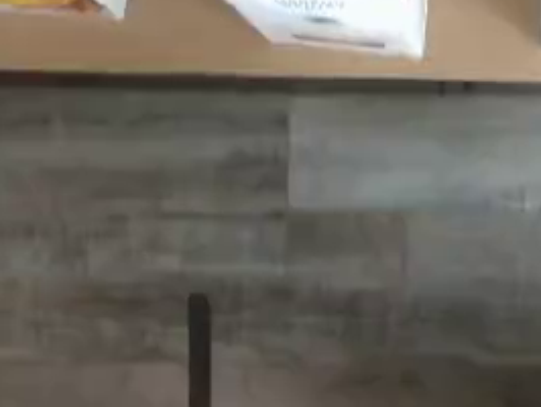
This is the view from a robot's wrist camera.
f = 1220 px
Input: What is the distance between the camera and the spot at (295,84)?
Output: ~1025 millimetres
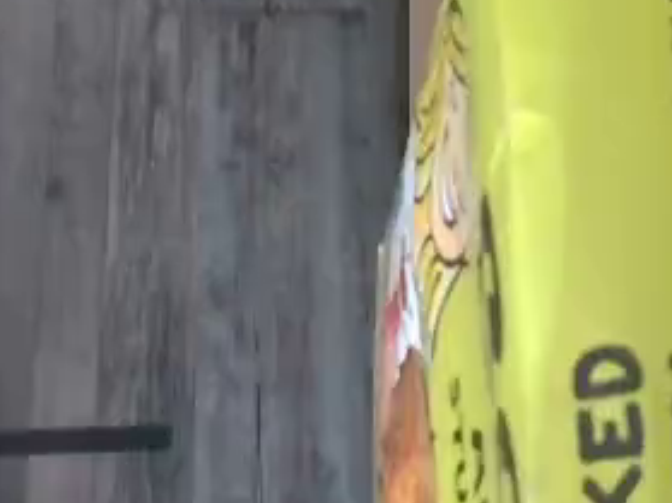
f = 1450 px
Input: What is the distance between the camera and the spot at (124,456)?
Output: ~1060 millimetres
